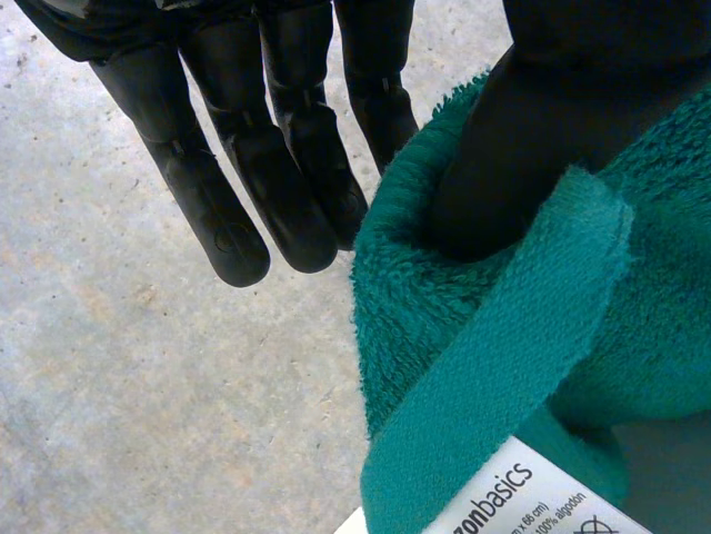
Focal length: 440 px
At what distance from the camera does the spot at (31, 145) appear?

58.8 cm.

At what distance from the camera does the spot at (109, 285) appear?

58.3 cm.

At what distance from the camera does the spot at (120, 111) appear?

61.8 cm.

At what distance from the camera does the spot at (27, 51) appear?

60.3 cm.

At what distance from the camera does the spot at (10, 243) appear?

56.7 cm.

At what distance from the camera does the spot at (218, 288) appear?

60.9 cm.

